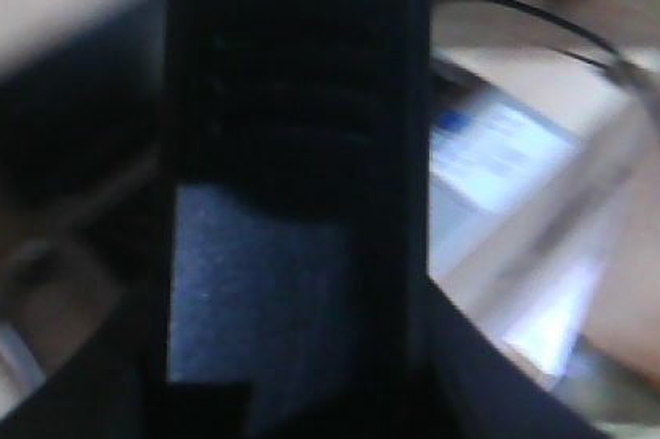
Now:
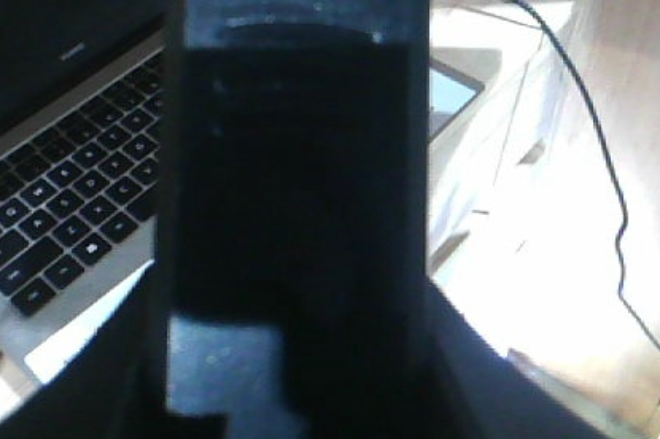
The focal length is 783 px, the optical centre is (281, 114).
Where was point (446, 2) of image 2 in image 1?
[533, 40]
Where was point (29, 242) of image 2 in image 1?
hidden
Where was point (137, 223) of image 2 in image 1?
hidden
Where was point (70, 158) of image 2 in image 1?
hidden
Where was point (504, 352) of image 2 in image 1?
[562, 334]
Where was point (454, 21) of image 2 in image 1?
[540, 60]
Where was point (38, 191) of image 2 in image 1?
hidden
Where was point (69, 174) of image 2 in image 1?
hidden
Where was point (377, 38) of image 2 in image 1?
moved
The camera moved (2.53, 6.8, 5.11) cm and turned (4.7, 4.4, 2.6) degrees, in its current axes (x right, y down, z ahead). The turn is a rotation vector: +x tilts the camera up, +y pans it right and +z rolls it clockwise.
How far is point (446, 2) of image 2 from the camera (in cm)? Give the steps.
Same point in image 1: (533, 40)
Lens distortion: small
With the camera's turn undone = (533, 40) rotated by (-4.7, -4.4, -2.6) degrees = (465, 96)
Parallax in y = 96 - 2 = 94 px
Pixels from centre = 96 - 114 = -18 px
Depth = (focal length * move down - pixels from centre * move ahead) / parallax = (783 * 6.8 - (-18) * 5.11) / 94 = (5324.4 - (-91.98)) / 94 = 5416.38 / 94 = 57.6 cm
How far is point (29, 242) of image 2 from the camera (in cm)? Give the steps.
Same point in image 1: hidden, so can't triangulate
Depth: about 44.0 cm
